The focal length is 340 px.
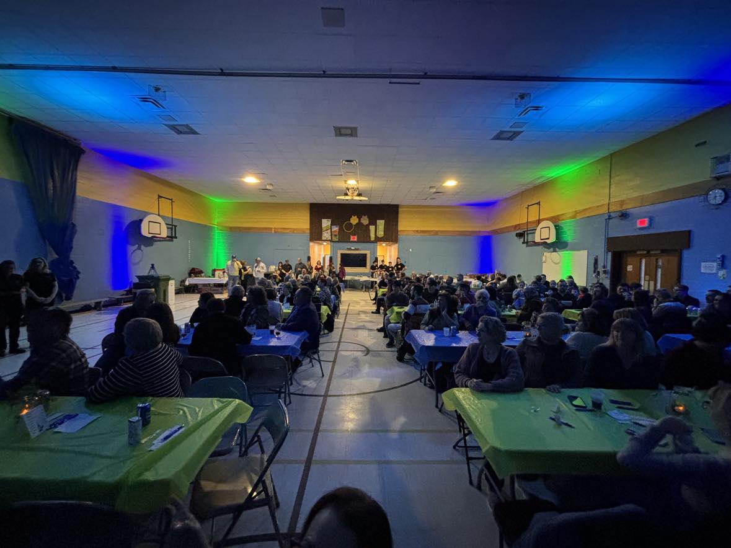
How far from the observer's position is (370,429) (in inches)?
133

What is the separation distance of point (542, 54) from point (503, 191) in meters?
10.3

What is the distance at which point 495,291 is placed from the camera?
8188 mm

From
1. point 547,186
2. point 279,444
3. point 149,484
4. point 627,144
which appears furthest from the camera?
point 547,186

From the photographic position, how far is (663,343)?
4.33 metres

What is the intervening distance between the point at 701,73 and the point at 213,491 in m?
8.10

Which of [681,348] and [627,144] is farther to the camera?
[627,144]

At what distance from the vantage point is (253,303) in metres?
4.80

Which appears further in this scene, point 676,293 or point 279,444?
point 676,293

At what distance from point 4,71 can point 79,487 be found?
7454 mm

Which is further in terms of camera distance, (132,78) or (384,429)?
(132,78)

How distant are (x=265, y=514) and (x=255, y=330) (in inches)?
97.9

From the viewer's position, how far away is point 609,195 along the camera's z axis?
31.7 ft

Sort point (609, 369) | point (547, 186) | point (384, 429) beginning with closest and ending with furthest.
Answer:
point (609, 369), point (384, 429), point (547, 186)

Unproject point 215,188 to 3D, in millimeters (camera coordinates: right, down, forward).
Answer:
(-6455, -3668, 14633)

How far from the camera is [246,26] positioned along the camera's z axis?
4.35 m

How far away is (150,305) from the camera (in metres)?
3.40

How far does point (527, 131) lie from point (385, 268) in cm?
993

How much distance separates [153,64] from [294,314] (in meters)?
4.51

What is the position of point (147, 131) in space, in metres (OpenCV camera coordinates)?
(-5.17, -3.40, 8.09)

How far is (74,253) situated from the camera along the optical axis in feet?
30.3

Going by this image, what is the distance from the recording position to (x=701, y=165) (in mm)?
6879

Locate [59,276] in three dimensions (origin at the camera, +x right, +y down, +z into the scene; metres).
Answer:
(-7.60, 0.05, 8.44)
